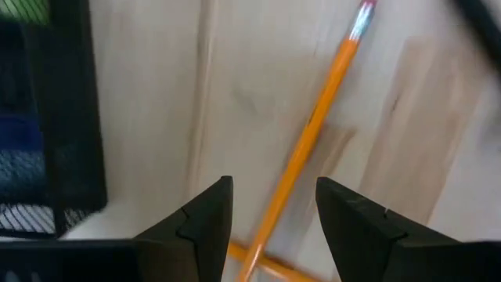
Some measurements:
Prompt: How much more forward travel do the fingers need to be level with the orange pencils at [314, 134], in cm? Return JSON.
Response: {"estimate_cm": 3.5}

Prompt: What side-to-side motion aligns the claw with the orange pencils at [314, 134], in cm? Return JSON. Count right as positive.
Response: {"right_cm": 2.3}

